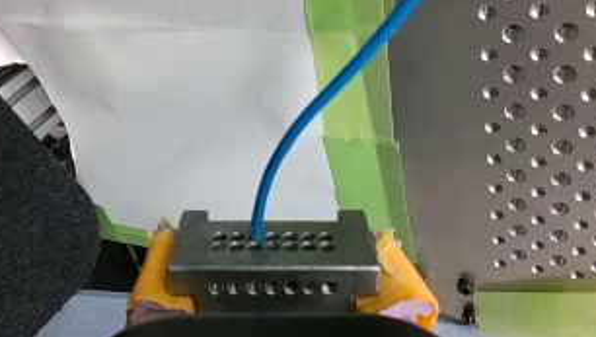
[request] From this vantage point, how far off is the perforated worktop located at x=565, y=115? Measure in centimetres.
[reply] 27.2 cm
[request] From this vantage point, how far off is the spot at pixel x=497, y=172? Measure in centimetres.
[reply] 30.5 cm
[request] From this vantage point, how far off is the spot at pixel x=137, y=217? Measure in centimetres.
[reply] 49.6 cm
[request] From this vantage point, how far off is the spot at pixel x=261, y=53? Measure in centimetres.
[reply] 31.5 cm
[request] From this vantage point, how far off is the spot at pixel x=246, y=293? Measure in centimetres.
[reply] 13.1 cm
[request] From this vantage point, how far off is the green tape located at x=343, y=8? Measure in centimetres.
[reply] 27.5 cm
